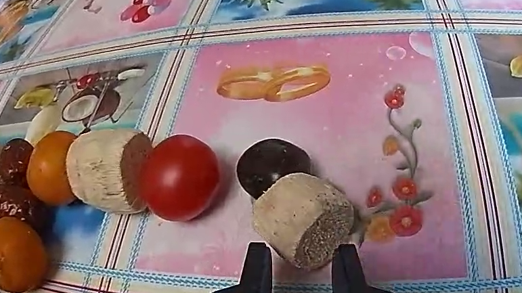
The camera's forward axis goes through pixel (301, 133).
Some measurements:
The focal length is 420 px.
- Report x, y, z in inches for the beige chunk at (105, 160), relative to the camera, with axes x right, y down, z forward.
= (-2.8, 0.2, 5.7)
